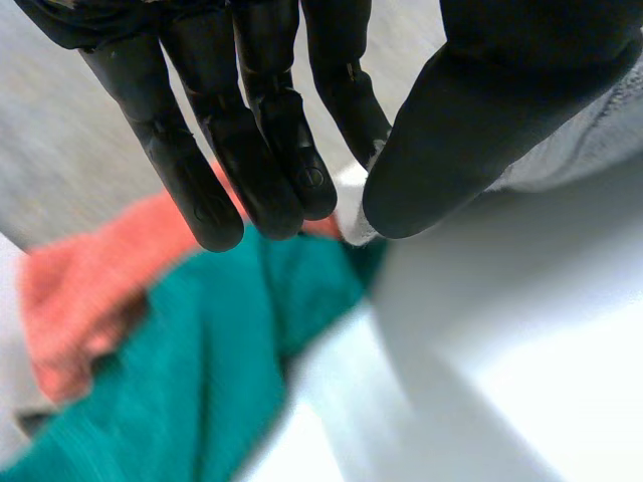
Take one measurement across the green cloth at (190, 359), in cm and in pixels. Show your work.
Actual span ≈ 13.1 cm
Endpoints: (144, 321), (270, 425)
Span in the image = √((270 - 144)² + (425 - 321)²) = 163 px
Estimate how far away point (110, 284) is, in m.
0.33
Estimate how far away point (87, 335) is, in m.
0.33
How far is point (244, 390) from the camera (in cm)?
27.8
